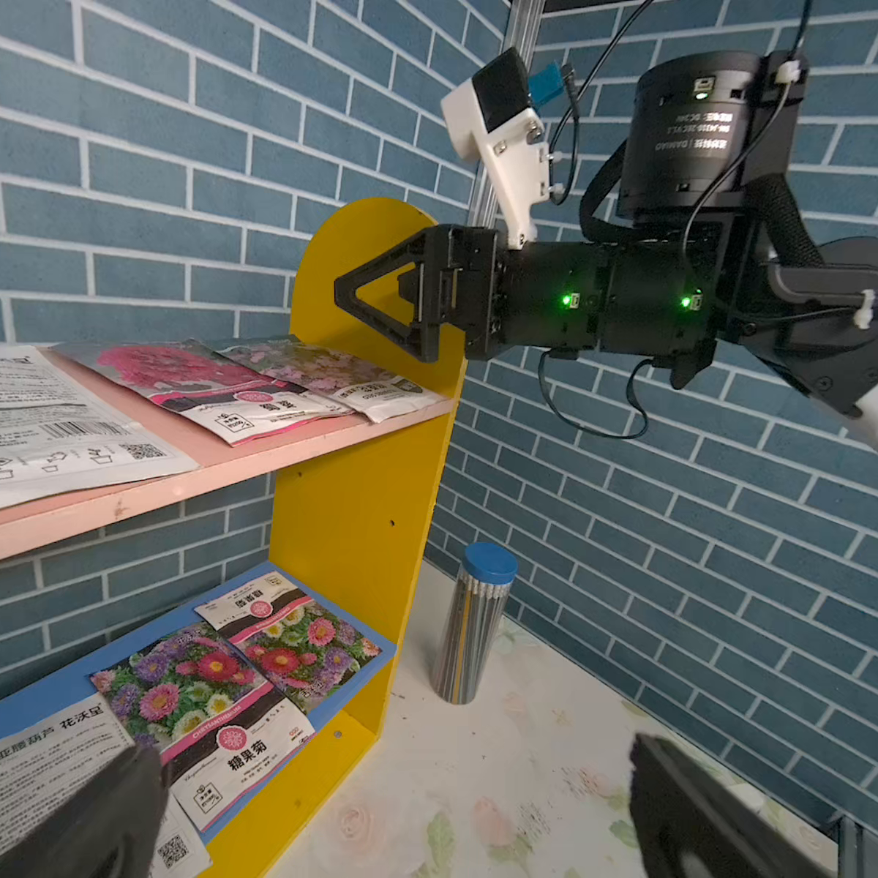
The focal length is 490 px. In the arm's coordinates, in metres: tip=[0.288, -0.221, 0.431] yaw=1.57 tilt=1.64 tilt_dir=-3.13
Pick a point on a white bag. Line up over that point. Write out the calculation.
White bag: at (27, 783)
Where the gripper would land: below the picture
Error right in the picture ≈ -0.203 m
Error up in the picture ≈ 0.165 m
Picture right, in the arm's axes = (cos(yaw), sin(yaw)) = (cos(1.57), sin(1.57)) = (0.001, 1.000)
Picture up, in the arm's axes = (-sin(yaw), cos(yaw)) = (-1.000, 0.001)
Move = error right × picture right + error up × picture up = -0.203 × (0.001, 1.000) + 0.165 × (-1.000, 0.001) = (-0.165, -0.203) m
New position = tip + move = (0.288, -0.221) + (-0.165, -0.203) = (0.123, -0.424) m
Length of the move = √((-0.165)² + (-0.203)²) = 0.262 m
Lined up already (within 0.02 m)? 0.262 ≥ 0.02, so no
